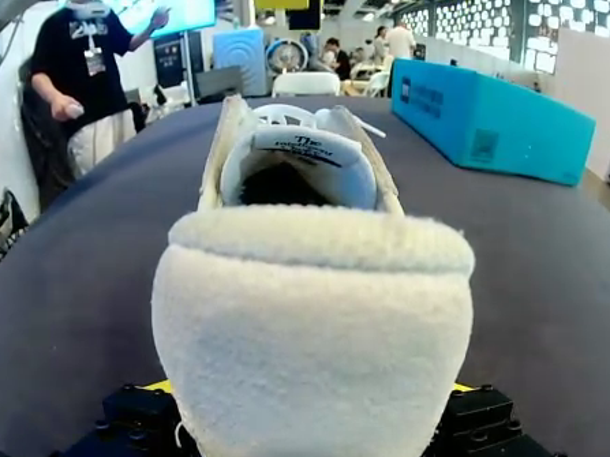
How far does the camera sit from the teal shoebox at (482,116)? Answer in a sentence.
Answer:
Measured from the camera, the teal shoebox at (482,116) is 0.311 m away.
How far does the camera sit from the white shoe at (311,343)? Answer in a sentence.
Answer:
Measured from the camera, the white shoe at (311,343) is 0.048 m away.
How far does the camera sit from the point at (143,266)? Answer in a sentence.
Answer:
Measured from the camera, the point at (143,266) is 0.207 m away.
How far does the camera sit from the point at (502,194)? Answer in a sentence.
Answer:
Measured from the camera, the point at (502,194) is 0.299 m away.
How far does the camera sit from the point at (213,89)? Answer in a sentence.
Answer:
Measured from the camera, the point at (213,89) is 2.350 m away.
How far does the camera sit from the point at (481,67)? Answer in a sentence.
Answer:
Measured from the camera, the point at (481,67) is 4.649 m away.
